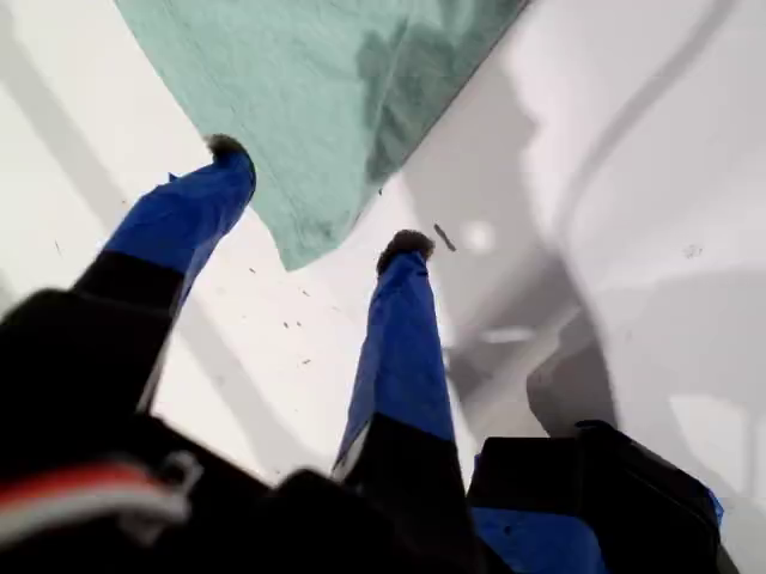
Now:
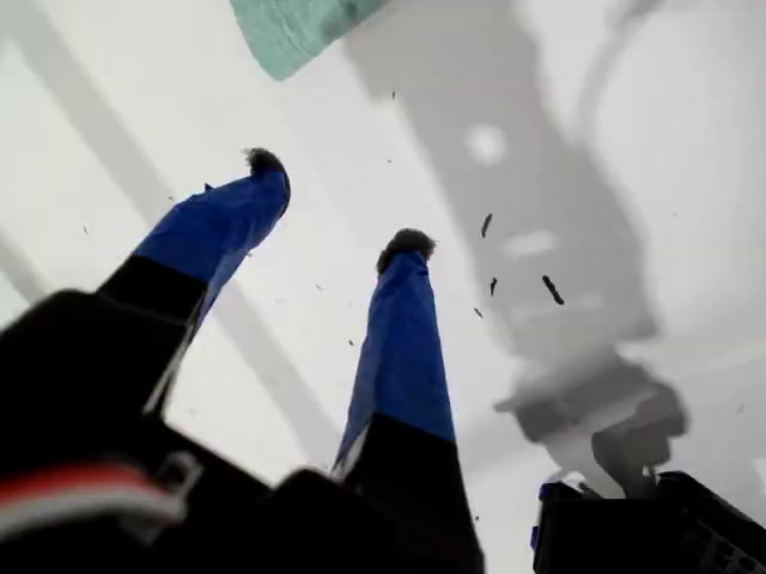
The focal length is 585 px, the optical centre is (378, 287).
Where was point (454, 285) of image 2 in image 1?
[368, 248]
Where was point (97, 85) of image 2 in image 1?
[63, 102]
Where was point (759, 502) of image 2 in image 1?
[677, 445]
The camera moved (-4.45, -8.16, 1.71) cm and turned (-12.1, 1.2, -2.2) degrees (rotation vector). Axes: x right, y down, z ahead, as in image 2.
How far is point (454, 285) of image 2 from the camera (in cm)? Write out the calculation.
Same point in image 1: (368, 248)
Lens distortion: small
Corrected for the turn = (368, 248) rotated by (12.1, -1.2, 2.2) degrees = (359, 120)
Parallax in y = 120 − 285 = -165 px
Pixels from centre = 120 − 287 = -167 px
Depth = (focal length × move down − pixels from centre × move ahead) / parallax = (585 × (-8.16) − (-167) × 1.71) / (-165) = (-4773.6 − (-285.57)) / (-165) = -4488.03 / (-165) = 27.2 cm
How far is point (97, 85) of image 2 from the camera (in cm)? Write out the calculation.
Same point in image 1: (63, 102)
Lens distortion: small
Corrected for the turn = (63, 102) rotated by (12.1, -1.2, 2.2) degrees = (25, -64)
Parallax in y = -64 − 85 = -149 px
Pixels from centre = -64 − 287 = -351 px
Depth = (focal length × move down − pixels from centre × move ahead) / parallax = (585 × (-8.16) − (-351) × 1.71) / (-149) = (-4773.6 − (-600.21)) / (-149) = -4173.39 / (-149) = 28.0 cm
